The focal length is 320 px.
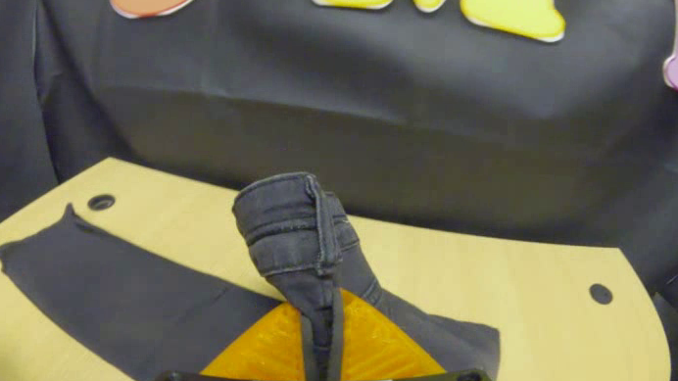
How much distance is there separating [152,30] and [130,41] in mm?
58

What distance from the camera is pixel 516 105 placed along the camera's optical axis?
49.1 centimetres

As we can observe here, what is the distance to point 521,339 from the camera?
37.6 cm

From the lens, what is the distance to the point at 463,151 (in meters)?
0.552

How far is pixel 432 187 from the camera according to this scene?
1.975ft

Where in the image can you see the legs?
(114, 296)

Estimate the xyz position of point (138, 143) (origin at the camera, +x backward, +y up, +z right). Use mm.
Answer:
(-623, 117, -469)

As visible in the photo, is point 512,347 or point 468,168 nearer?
point 512,347

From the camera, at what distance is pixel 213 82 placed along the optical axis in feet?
1.859

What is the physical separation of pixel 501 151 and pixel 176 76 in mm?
678

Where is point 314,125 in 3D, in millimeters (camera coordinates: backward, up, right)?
(-574, 136, -46)

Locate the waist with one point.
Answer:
[290, 222]

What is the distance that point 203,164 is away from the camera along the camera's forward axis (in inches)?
25.97

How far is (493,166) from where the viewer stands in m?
0.559

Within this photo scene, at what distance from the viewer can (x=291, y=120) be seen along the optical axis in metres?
0.576

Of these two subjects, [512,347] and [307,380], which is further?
[512,347]

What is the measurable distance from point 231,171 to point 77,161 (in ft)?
1.474

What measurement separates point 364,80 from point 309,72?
104 mm

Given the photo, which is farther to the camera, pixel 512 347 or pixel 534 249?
pixel 534 249
